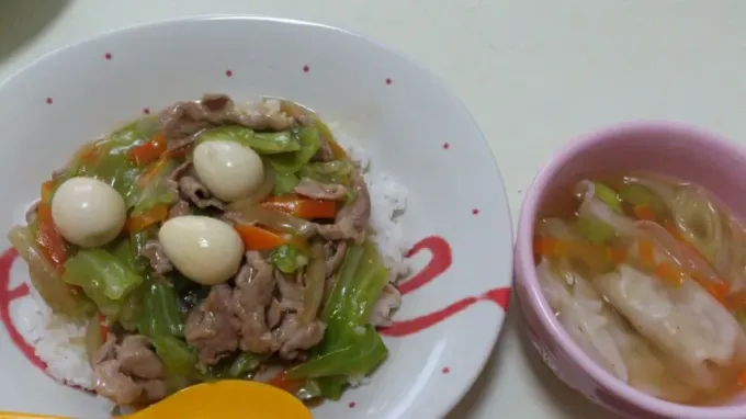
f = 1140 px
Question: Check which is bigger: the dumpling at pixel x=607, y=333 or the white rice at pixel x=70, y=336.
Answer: That would be the white rice.

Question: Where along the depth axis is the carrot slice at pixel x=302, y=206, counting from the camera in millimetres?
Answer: It's roughly 436 mm from the lens.

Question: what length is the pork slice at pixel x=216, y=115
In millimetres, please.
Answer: 51 mm or so.

